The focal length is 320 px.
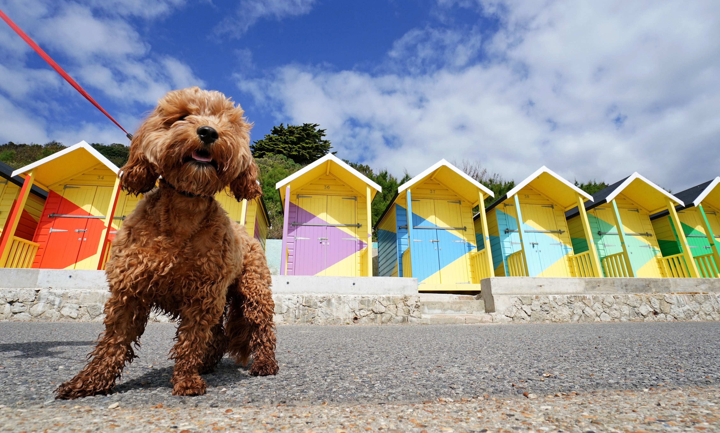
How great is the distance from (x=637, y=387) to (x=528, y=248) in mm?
10046

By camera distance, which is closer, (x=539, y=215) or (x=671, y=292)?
(x=671, y=292)

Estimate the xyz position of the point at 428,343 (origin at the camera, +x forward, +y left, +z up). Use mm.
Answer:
(3754, -810, -1499)

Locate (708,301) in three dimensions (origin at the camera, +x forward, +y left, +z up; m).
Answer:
(7.98, -8.75, -2.14)

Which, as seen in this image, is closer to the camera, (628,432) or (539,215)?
(628,432)

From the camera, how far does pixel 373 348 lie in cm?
342

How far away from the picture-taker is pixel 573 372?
2.21 m

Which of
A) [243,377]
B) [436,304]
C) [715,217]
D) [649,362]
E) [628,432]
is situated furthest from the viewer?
[715,217]

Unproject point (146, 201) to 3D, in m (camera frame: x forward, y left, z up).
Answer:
(1.76, 1.18, 0.08)

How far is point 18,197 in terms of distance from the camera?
9031 mm

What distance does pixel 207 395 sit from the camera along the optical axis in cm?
166

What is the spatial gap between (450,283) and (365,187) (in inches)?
159

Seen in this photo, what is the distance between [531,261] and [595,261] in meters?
1.82

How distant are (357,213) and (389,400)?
8918 millimetres

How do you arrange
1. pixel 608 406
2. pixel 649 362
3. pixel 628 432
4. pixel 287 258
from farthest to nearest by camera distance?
pixel 287 258 → pixel 649 362 → pixel 608 406 → pixel 628 432

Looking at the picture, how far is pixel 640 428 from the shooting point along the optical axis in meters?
1.18

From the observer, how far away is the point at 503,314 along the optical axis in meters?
7.05

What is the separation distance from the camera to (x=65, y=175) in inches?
388

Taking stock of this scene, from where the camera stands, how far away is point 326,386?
73.8 inches

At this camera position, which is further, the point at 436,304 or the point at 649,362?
the point at 436,304

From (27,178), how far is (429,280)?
11761 millimetres

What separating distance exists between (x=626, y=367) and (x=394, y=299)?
4.76 m

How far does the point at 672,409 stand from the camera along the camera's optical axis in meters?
1.41
